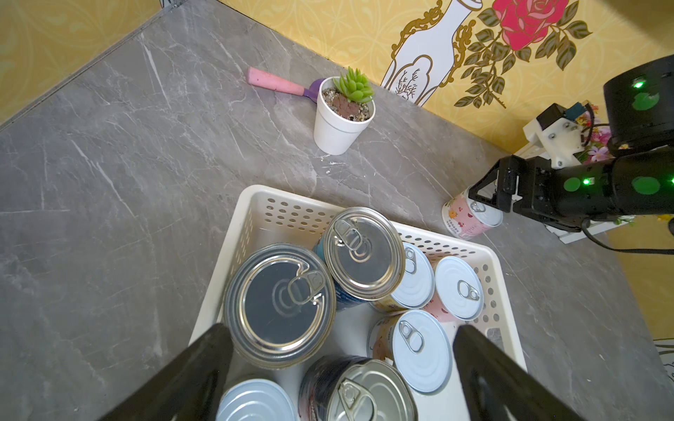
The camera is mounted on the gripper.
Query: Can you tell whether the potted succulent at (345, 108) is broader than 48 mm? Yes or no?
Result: Yes
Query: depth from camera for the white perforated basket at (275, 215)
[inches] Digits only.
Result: 11.2
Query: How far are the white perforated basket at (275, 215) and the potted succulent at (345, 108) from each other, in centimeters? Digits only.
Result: 18.7
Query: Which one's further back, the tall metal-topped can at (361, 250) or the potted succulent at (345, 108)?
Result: potted succulent
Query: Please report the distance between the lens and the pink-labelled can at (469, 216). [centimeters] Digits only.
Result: 39.0
